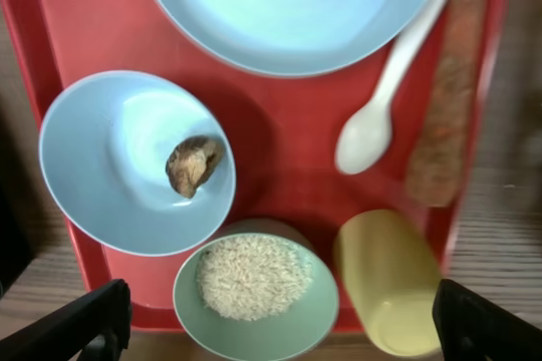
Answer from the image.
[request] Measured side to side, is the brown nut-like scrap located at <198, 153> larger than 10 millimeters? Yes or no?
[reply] Yes.
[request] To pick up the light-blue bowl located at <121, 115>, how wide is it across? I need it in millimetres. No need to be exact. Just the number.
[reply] 118
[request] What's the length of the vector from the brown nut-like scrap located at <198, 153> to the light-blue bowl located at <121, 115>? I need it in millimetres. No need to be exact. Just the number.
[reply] 69
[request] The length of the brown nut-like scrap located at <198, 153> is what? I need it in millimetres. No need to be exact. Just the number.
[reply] 41
